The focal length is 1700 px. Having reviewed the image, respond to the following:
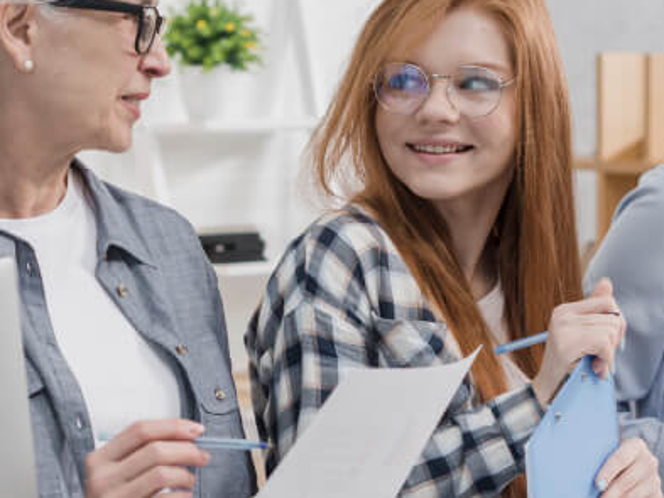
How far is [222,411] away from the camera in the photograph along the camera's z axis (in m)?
1.50

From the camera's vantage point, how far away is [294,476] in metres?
1.21

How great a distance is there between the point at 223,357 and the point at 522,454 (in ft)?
0.94

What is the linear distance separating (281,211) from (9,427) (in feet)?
10.1

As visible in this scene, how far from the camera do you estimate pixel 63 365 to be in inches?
55.9

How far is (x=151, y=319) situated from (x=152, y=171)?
2542mm

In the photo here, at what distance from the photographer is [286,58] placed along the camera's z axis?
13.9ft

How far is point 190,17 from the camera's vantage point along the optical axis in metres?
3.98

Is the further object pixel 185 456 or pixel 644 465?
pixel 644 465

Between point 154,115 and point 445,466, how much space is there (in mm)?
2704

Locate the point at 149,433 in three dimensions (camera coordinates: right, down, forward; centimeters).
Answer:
(-14, 14, 125)

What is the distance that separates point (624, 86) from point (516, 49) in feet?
9.08

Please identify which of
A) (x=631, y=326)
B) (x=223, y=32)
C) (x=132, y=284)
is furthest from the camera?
(x=223, y=32)

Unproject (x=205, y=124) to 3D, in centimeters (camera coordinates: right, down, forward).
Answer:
(-30, -30, 403)

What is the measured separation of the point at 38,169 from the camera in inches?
58.5

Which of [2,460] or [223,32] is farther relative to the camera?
[223,32]

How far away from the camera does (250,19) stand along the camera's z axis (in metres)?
4.06

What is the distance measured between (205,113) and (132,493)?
286cm

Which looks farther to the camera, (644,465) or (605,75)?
(605,75)

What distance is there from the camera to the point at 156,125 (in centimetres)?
399

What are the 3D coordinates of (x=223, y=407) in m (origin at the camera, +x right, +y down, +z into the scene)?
(-0.10, 0.14, 1.50)

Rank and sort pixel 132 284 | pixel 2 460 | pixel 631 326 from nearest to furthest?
pixel 2 460 → pixel 132 284 → pixel 631 326

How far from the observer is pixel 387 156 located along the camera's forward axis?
1.62m
